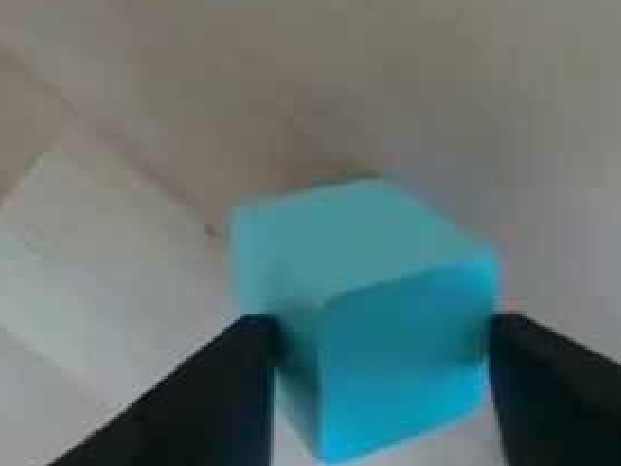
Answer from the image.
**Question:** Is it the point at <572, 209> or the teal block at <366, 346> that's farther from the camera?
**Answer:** The point at <572, 209>.

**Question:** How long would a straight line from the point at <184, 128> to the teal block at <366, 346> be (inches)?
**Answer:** 2.1 in.

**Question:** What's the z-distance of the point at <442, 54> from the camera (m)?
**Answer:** 0.120 m.

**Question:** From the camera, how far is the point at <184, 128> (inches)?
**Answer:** 5.0 in.

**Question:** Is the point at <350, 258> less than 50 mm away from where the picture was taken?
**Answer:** No.

